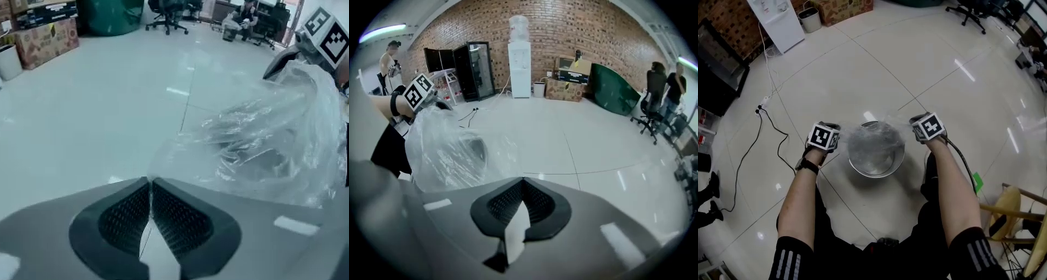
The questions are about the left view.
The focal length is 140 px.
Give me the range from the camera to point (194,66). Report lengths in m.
Roughly 1.01 m.
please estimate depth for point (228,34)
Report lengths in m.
Roughly 2.07 m.
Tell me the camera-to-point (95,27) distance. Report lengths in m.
Its depth is about 1.14 m.
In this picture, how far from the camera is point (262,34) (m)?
It's 2.66 m away.
